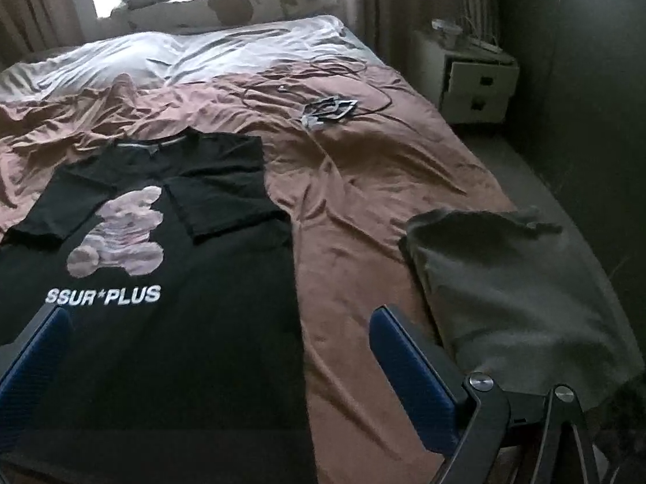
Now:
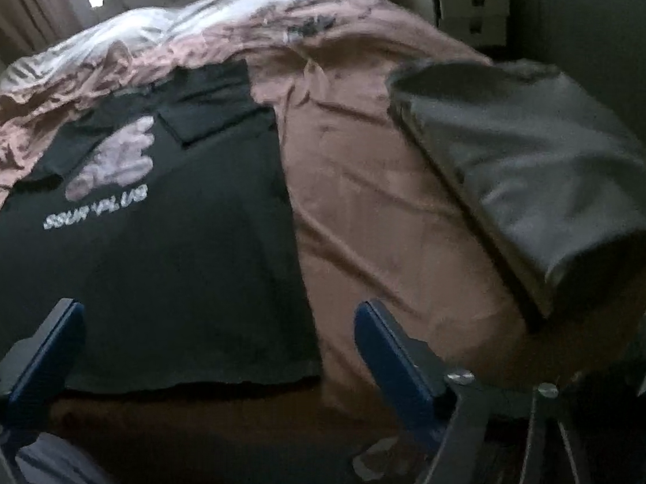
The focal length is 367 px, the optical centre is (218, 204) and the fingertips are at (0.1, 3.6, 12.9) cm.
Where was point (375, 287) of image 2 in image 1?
[367, 432]
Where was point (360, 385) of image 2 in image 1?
out of view
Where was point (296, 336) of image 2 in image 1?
[298, 469]
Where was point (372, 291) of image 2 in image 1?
[365, 437]
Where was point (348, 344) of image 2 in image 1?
[339, 477]
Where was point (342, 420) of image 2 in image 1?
out of view
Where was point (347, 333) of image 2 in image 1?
[340, 467]
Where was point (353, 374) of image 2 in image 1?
out of view
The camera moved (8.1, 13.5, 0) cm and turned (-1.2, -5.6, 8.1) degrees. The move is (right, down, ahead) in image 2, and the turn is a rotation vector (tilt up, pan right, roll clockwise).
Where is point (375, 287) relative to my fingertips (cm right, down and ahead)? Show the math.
Match in image 1: (367, 432)
Lens distortion: too large to triangulate
Estimated depth: about 29.4 cm
Right of the camera: about 13.7 cm
Down from the camera: about 7.3 cm
From the fingertips = (right, down, depth) - fingertips = (13.7, 7.3, 29.4) - (0.1, 3.6, 12.9) = (13.6, 3.7, 16.5) cm
Would the fingertips close on that exact spot? no
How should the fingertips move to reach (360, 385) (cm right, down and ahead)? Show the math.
Match in image 1: out of view, so can't triangulate
Estimated depth: about 23.8 cm
Right of the camera: about 10.8 cm
Down from the camera: about 13.7 cm
From the fingertips = (right, down, depth) - fingertips = (10.8, 13.7, 23.8) - (0.1, 3.6, 12.9) = (10.7, 10.1, 10.9) cm
Would the fingertips close on that exact spot? no
